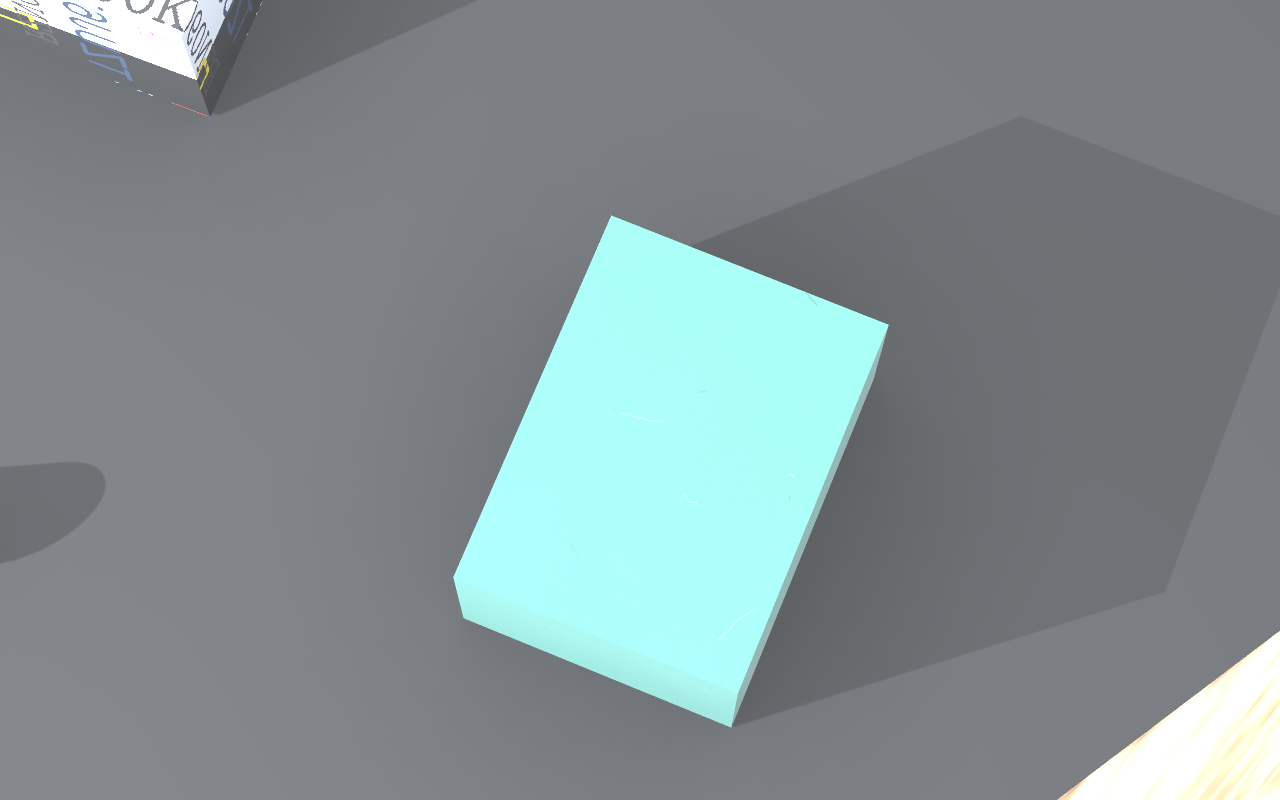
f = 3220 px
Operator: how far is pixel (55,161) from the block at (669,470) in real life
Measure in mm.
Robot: 128
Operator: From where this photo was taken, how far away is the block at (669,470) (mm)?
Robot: 511
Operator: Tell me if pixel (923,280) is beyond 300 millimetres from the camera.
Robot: Yes
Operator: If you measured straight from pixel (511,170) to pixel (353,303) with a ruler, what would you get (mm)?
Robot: 36
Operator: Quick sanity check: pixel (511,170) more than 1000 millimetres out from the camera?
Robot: No
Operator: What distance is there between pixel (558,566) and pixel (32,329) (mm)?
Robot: 108
